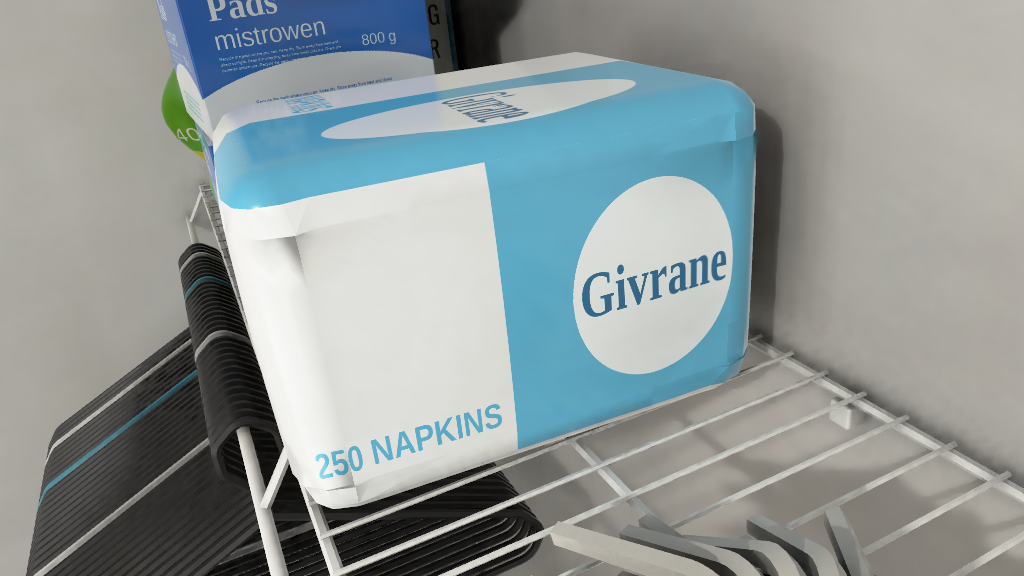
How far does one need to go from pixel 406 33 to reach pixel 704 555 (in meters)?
0.439

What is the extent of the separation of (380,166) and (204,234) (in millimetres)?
745

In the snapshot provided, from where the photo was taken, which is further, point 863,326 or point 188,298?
point 188,298

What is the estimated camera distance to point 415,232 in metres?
0.290

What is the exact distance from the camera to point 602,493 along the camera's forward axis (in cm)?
74.9

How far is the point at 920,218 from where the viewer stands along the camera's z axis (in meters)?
0.334

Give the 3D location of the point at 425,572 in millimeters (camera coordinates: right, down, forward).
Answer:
(-75, 247, 639)

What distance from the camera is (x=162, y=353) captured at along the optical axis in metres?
0.820

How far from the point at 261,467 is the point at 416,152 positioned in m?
0.371

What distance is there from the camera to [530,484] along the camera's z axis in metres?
0.954

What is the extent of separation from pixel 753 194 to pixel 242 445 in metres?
0.340

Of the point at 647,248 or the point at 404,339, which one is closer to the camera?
the point at 404,339

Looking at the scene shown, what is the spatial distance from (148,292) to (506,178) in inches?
31.15

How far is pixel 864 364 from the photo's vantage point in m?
0.388

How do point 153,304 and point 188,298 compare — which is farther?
point 153,304

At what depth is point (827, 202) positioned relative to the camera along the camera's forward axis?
0.381 metres

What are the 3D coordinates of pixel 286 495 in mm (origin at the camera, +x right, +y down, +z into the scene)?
(-166, 153, 541)

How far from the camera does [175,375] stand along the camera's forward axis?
0.759m

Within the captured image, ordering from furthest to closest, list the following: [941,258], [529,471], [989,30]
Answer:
[529,471] → [941,258] → [989,30]

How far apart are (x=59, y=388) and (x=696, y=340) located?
2.880 ft

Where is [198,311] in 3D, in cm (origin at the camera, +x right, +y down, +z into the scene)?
(-27.9, 2.1, 65.5)

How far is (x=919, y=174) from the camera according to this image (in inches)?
12.95

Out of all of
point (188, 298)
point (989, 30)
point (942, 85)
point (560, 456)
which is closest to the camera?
point (989, 30)
